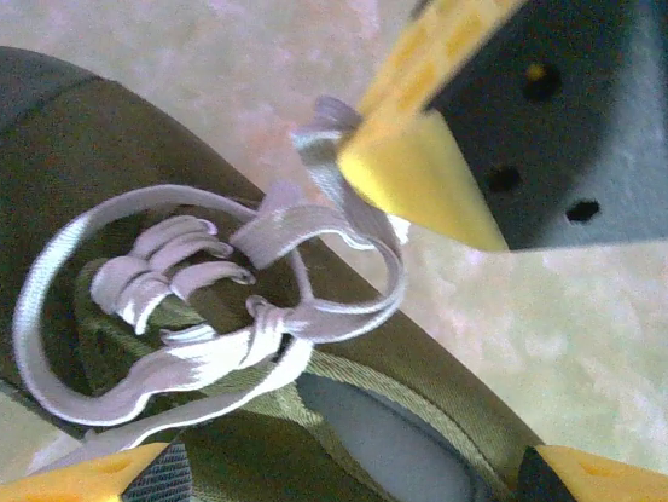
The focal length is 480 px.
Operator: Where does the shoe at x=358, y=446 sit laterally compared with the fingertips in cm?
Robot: Right by 0.1 centimetres.
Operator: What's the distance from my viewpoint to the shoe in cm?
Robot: 15.4 centimetres.
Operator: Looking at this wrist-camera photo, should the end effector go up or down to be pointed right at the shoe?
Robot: Down.
